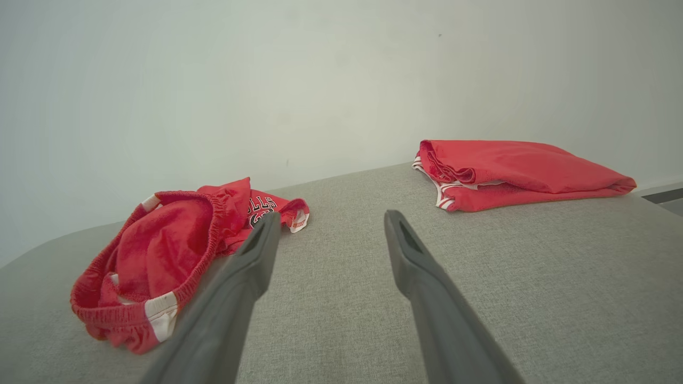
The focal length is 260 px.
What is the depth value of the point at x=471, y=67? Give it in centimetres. About 56.1 centimetres.
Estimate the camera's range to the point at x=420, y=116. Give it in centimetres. About 60.5 centimetres.
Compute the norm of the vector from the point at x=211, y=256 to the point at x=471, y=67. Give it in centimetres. About 62.2 centimetres.
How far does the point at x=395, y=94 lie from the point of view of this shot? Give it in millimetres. About 583 millimetres.
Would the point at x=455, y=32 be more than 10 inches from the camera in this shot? Yep.
